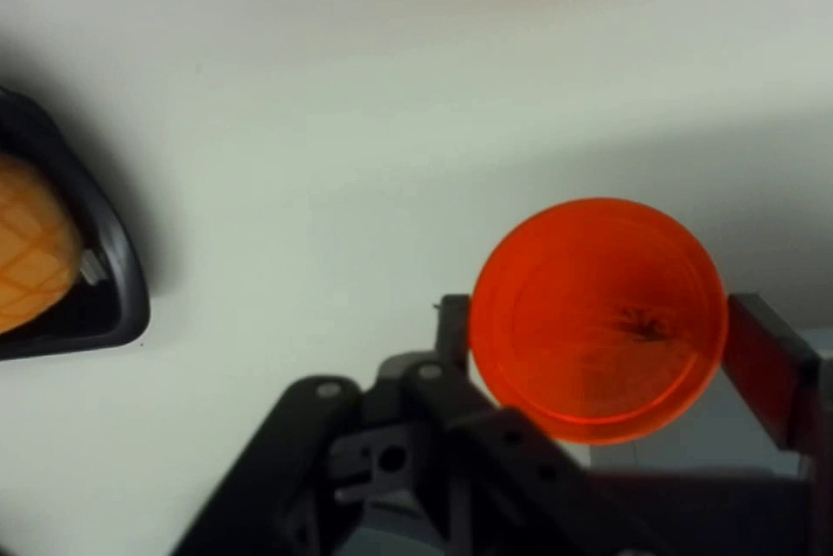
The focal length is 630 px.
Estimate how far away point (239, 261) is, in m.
0.348
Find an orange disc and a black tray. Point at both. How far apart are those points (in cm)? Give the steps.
Orange disc: at (597, 316), depth ≈ 16.1 cm
Black tray: at (97, 319), depth ≈ 34.3 cm
Offset in the image plane ≈ 23.5 cm
Depth offset = 34.3 - 16.1 = 18.2 cm
Distance = sqrt(offset in the image plane^2 + depth offset^2) = sqrt(23.5^2 + 18.2^2) = 29.7 cm
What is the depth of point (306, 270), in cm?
34.8
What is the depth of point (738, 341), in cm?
15.6
